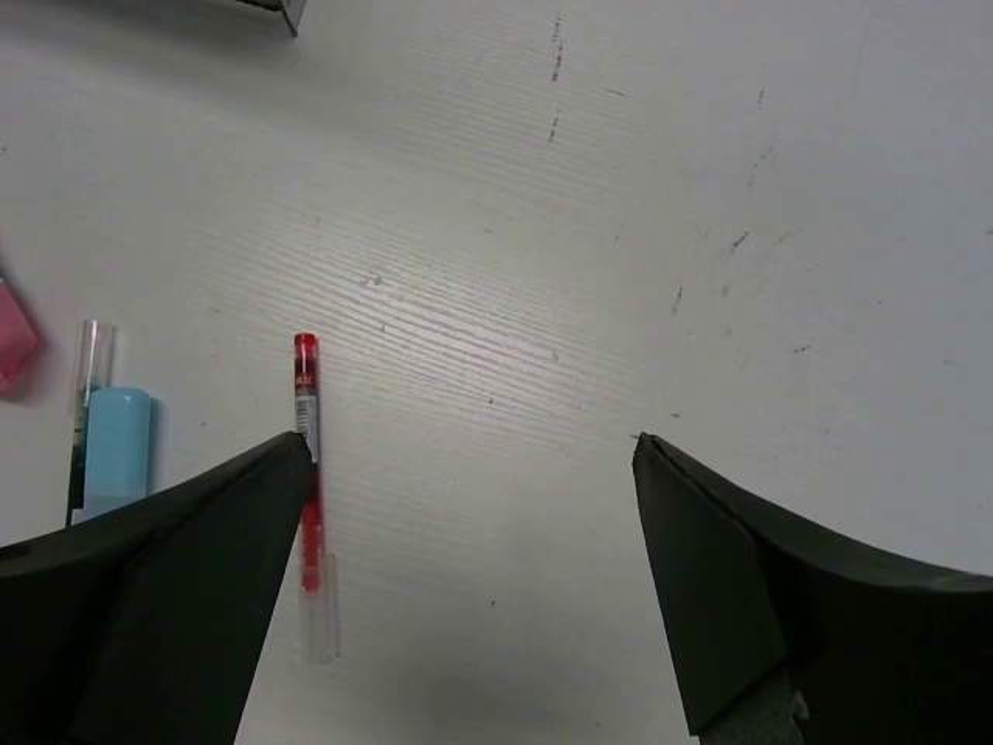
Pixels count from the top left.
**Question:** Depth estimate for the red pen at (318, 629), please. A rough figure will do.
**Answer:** Depth: 26 centimeters.

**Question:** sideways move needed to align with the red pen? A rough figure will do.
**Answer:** About 7 centimeters to the left, I think.

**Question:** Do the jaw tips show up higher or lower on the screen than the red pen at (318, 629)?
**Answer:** The jaw tips are higher in the picture.

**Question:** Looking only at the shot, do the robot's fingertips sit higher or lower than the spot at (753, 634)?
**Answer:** The robot's fingertips are higher in the shot.

